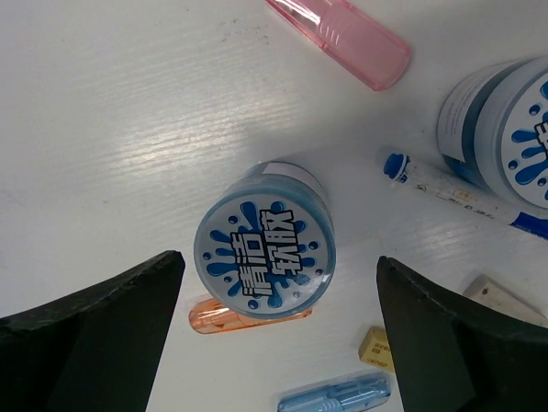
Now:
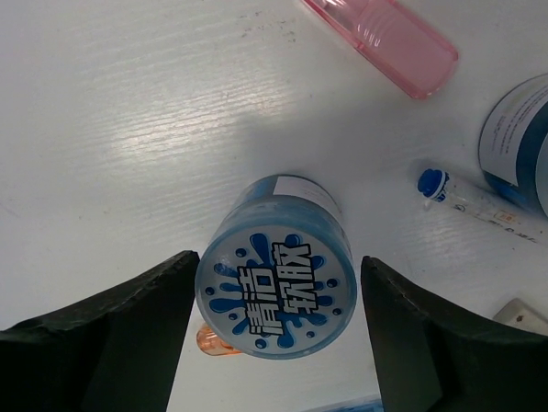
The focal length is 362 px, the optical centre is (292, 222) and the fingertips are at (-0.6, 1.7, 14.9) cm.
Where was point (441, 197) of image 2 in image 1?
[403, 178]
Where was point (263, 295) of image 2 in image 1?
[254, 259]
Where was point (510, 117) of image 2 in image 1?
[457, 103]
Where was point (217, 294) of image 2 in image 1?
[213, 259]
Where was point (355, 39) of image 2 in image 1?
[319, 39]
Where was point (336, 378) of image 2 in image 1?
[320, 355]
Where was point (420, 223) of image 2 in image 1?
[390, 204]
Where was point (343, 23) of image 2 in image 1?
[308, 26]
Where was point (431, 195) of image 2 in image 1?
[395, 176]
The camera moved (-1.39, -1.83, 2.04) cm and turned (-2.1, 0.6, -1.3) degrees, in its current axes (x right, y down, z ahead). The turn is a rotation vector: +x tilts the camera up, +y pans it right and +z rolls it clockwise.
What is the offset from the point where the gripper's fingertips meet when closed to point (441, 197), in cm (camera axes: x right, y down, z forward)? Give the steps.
In image 1: (403, 178)
Lens distortion: small
With the camera's turn undone = (403, 178) rotated by (2.1, -0.6, 1.3) degrees = (401, 167)
Disparity in x = 401 - 441 = -40 px
Pixels from centre = 401 - 292 = 109 px
Depth = (focal length * move right - pixels from centre * move ahead) / disparity = (362 * (-1.39) - 109 * 2.04) / (-40) = (-503.18 - 222.36) / (-40) = -725.54 / (-40) = 18.1 cm
Right of the camera = (x - centre x) * depth / focal length = (441 - 292) * 18.1 / 362 = 7.5 cm
Down from the camera = (y - centre y) * depth / focal length = (197 - 222) * 18.1 / 362 = -1.3 cm
From the fingertips = (right, down, depth) - fingertips = (7.5, -1.3, 18.1) - (-0.6, 1.7, 14.9) = (8.1, -3.0, 3.2) cm
Between the fingers? no
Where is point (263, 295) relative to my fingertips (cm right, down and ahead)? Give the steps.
In image 1: (254, 259)
Lens distortion: small
With the camera's turn undone = (254, 259) rotated by (2.1, -0.6, 1.3) degrees = (250, 245)
Disparity in y = 245 - 295 = -50 px
Pixels from centre = 245 - 222 = 23 px
Depth = (focal length * move down - pixels from centre * move ahead) / disparity = (362 * (-1.83) - 23 * 2.04) / (-50) = (-662.46 - 46.92) / (-50) = -709.38 / (-50) = 14.2 cm
Right of the camera = (x - centre x) * depth / focal length = (263 - 292) * 14.2 / 362 = -1.1 cm
Down from the camera = (y - centre y) * depth / focal length = (295 - 222) * 14.2 / 362 = 2.9 cm
From the fingertips = (right, down, depth) - fingertips = (-1.1, 2.9, 14.2) - (-0.6, 1.7, 14.9) = (-0.5, 1.2, -0.7) cm
Between the fingers? yes
